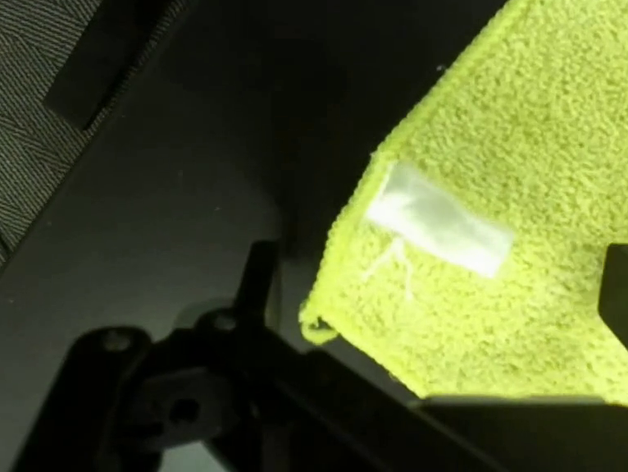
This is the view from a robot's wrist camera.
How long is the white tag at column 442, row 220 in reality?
39 mm
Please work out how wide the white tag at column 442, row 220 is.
17 mm
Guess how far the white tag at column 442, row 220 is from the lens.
162 mm
